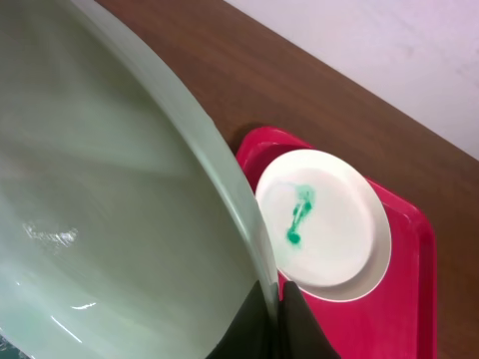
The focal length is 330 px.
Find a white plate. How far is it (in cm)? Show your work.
Location: (320, 204)
Edges: (303, 149), (349, 299)
Size in pixels = √((349 − 303)² + (299 − 149)²) = 157 px
Real size ≈ 18.6 cm
Distance from the camera = focal length × real size ÷ size in pixels = 330 × 18.6 ÷ 157 = 39.1 cm
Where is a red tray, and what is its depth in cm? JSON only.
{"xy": [378, 327], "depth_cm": 36.7}
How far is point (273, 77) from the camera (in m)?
0.497
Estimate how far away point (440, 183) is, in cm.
55.5
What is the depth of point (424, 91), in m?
0.565
